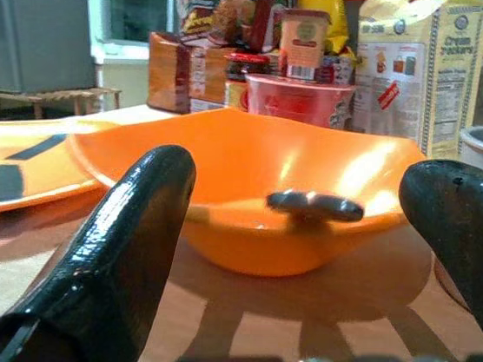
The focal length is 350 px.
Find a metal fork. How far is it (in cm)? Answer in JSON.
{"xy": [314, 205], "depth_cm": 9.0}
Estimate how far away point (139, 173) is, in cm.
7.9
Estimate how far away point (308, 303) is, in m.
0.158
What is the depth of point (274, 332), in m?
0.140
